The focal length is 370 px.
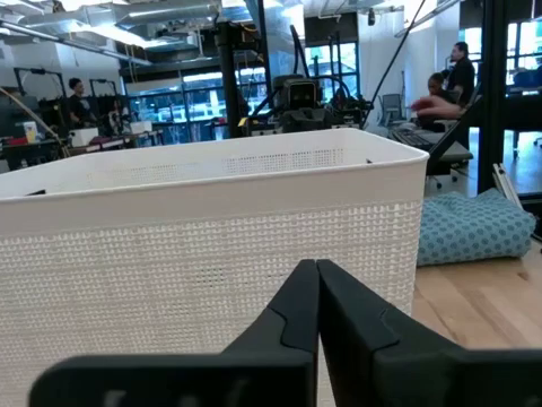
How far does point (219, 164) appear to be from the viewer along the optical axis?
1.624ft

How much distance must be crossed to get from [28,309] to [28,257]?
4.0 cm

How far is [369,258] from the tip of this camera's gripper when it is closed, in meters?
0.14

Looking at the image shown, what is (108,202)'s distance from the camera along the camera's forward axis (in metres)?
0.22

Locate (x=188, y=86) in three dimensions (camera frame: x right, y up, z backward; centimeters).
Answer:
(-116.1, 163.7, -515.2)

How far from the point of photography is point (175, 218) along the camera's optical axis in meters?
0.22

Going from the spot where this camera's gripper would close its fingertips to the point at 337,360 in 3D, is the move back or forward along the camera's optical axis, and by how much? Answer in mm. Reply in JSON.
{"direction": "back", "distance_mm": 26}

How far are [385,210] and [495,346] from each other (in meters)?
0.25

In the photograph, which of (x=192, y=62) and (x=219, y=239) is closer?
(x=219, y=239)

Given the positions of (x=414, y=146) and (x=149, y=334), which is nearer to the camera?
(x=149, y=334)

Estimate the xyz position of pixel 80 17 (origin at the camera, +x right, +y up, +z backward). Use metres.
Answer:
(-2.295, 2.241, -4.436)

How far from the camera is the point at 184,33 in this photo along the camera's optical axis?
16.847 feet

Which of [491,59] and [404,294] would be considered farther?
[491,59]

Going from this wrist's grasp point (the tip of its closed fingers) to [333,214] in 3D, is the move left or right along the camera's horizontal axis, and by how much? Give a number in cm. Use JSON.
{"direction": "right", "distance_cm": 2.6}

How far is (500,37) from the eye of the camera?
64.6 centimetres

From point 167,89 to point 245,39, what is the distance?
426.4cm

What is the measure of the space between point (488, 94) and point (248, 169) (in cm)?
49.9

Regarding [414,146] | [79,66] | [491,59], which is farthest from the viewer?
[79,66]

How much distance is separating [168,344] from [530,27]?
18.603ft

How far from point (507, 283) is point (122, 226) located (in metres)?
0.49

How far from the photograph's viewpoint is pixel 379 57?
5.06 meters

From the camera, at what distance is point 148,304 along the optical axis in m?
0.24

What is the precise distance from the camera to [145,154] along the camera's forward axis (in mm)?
495

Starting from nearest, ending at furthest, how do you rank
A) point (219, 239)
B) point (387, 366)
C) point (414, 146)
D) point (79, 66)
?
1. point (387, 366)
2. point (219, 239)
3. point (414, 146)
4. point (79, 66)

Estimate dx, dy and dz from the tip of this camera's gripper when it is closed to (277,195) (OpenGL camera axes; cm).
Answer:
(-0.9, 2.5, -11.0)

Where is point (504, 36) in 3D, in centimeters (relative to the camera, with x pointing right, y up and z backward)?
(42.0, 30.0, -64.6)

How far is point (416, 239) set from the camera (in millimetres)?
231
